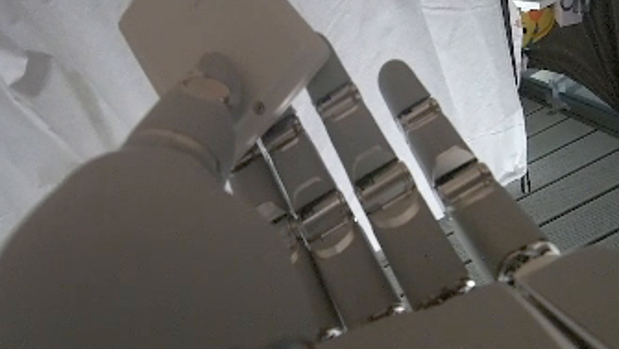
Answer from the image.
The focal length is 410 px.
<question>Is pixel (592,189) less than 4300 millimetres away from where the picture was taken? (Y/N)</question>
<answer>Y</answer>
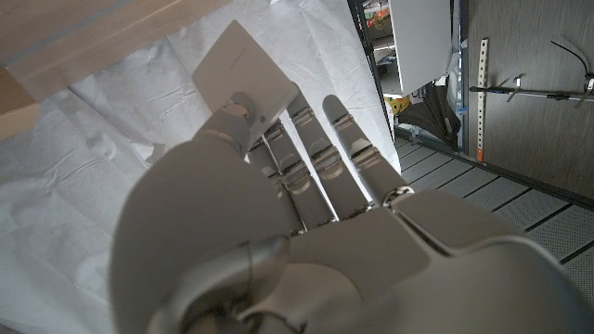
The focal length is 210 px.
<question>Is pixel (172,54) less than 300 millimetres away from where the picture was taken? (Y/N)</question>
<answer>N</answer>
